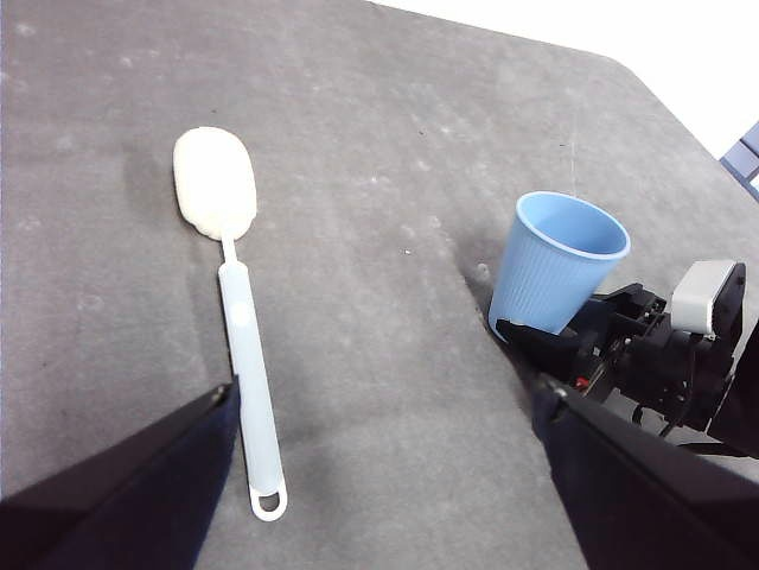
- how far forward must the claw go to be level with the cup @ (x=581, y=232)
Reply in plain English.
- About 11.2 in.
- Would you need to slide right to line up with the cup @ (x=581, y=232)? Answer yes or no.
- Yes
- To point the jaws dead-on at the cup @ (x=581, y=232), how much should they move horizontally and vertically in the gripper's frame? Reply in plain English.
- It's 5.8 in to the right and 1.3 in down.
